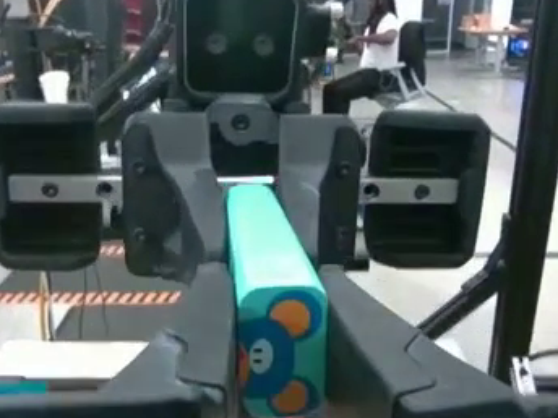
Operator: Range to the block at (268, 248)? No need to be exact. Tell me briefly.
Robot: Depth: 108 mm.
Operator: Range to pixel (263, 211)? No need to be exact. Tell me briefly.
Robot: Depth: 133 mm.
Operator: Range to pixel (513, 78)? No need to be exact. Tell me briefly.
Robot: Depth: 5413 mm.
Operator: Range to pixel (179, 183)? No need to be exact. Tell me briefly.
Robot: Depth: 164 mm.
Operator: Range to pixel (529, 149)? No need to be exact. Tell me briefly.
Robot: Depth: 599 mm.
Operator: Range to pixel (446, 313)? No need to be exact. Tell me briefly.
Robot: Depth: 680 mm.
Operator: Where along the depth axis is pixel (464, 174), counting from the camera? No need to be exact. Tell me briefly.
Robot: I'd estimate 212 mm.
Operator: What's the distance from my viewpoint to pixel (67, 46)? No need to be exact. Tell me briefly.
Robot: Depth: 1039 mm.
